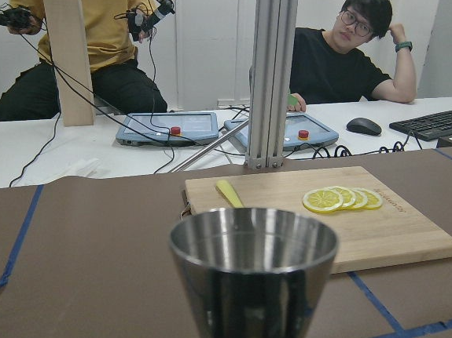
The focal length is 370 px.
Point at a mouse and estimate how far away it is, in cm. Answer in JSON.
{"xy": [360, 125], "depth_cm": 116.7}
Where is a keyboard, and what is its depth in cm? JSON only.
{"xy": [428, 127], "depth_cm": 118.2}
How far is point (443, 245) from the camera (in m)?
0.464
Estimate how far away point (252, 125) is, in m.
0.642
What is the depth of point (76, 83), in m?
1.140
